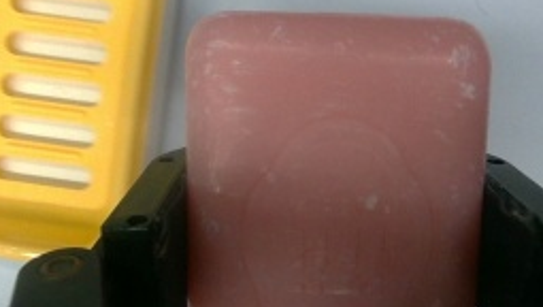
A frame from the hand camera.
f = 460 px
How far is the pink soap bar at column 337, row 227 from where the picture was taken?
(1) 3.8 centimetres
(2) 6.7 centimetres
(2) 6.7 centimetres
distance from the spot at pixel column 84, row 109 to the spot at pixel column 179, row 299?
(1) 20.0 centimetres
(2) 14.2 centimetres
(2) 14.2 centimetres
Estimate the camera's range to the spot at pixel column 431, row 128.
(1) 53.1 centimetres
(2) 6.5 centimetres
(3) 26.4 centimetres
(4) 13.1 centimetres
(2) 6.5 centimetres
